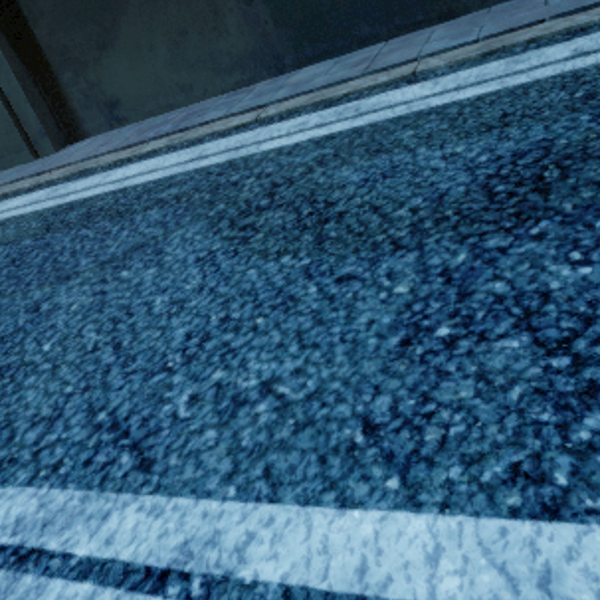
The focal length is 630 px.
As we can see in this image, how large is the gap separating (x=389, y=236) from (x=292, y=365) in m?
0.76

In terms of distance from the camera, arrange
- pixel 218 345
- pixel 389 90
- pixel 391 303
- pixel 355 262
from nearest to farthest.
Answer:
pixel 391 303
pixel 218 345
pixel 355 262
pixel 389 90

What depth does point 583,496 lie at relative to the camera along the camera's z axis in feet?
4.05

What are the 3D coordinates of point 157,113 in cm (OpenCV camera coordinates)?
(-153, -197, 657)

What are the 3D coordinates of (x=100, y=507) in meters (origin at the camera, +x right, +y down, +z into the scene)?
(-0.54, 0.55, 1.65)

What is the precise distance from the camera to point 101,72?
649 cm

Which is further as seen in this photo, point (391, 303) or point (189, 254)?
point (189, 254)

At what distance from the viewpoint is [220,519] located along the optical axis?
1477 millimetres

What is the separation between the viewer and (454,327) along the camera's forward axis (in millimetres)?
1806

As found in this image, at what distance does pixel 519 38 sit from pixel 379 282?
108 inches

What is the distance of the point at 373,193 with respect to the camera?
2.84 metres

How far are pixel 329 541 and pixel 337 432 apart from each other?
0.32 metres

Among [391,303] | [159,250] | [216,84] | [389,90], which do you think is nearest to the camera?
[391,303]

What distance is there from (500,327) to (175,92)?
543 cm

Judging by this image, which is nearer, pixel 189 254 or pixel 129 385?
pixel 129 385

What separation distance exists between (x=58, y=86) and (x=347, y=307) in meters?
5.95

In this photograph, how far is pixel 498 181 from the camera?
2503mm

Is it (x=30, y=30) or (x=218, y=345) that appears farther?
(x=30, y=30)

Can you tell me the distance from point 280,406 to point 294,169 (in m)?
2.05

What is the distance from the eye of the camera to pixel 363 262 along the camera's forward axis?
2316 mm

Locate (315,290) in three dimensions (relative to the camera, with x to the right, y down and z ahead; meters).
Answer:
(0.05, -0.04, 2.26)

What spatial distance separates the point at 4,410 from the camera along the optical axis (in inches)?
90.2

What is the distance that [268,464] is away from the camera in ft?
5.20
